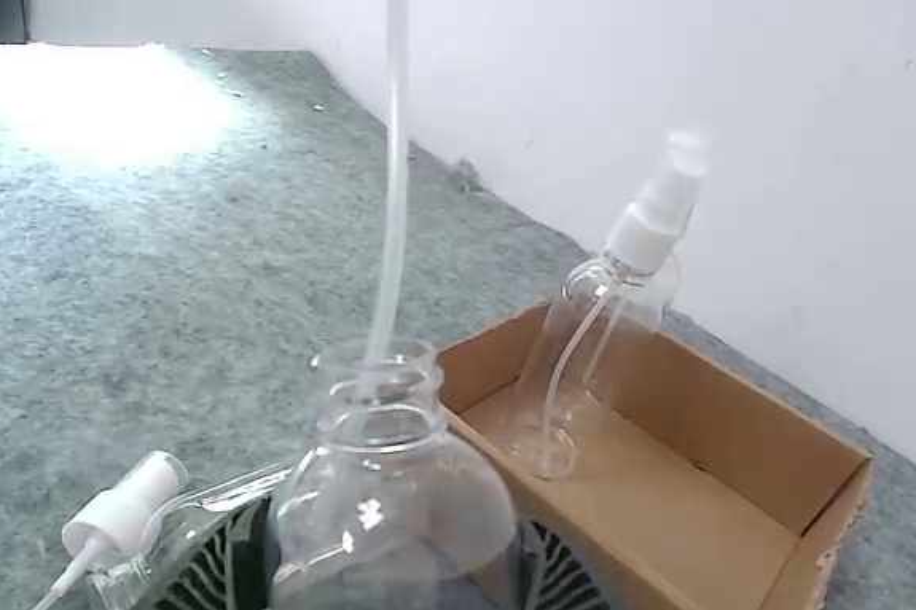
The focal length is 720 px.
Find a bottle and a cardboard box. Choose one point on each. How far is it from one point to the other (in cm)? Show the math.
Bottle: pixel (397, 598), depth: about 11.8 cm
Cardboard box: pixel (716, 500), depth: about 36.6 cm
Difference across the image: about 15.6 cm
Depth difference = 36.6 - 11.8 = 24.8 cm
Distance = sqrt(difference across the image^2 + depth difference^2) = sqrt(15.6^2 + 24.8^2) = 29.3 cm
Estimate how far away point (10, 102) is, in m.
0.490
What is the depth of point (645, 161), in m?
0.527
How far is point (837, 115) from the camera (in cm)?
43.2
